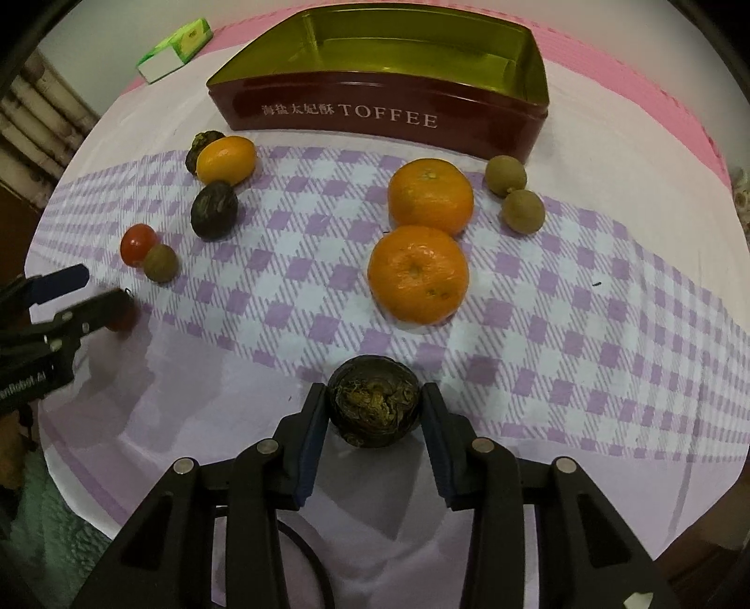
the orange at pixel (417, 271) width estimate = 40 mm
